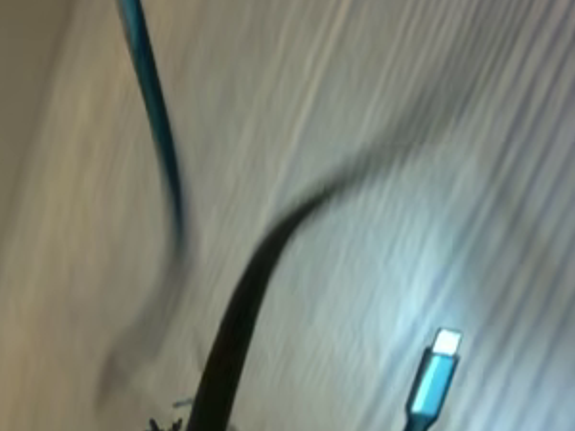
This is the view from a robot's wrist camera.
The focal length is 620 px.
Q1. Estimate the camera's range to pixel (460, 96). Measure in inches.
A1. 11.6

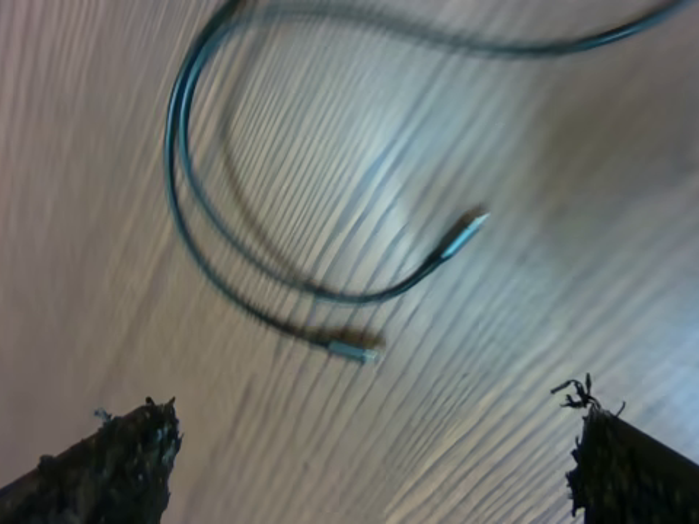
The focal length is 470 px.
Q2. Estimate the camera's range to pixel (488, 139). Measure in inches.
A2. 8.7

